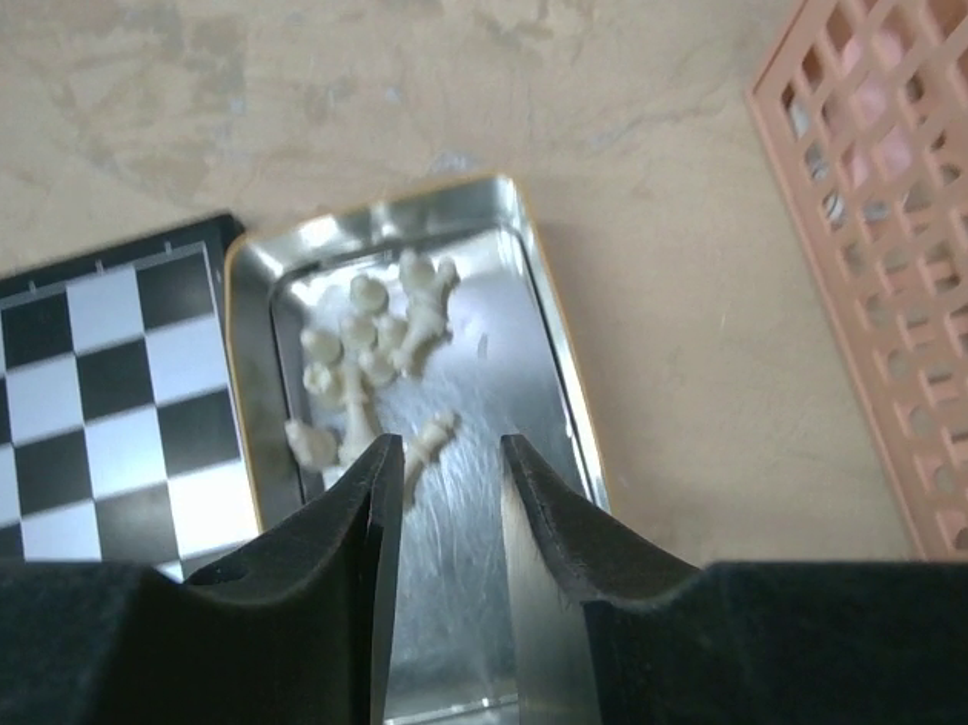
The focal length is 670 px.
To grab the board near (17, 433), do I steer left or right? left
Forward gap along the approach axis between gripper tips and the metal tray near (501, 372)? 3.6 in
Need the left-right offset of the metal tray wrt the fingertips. 0.8 in to the right
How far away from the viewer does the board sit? 10.8 in
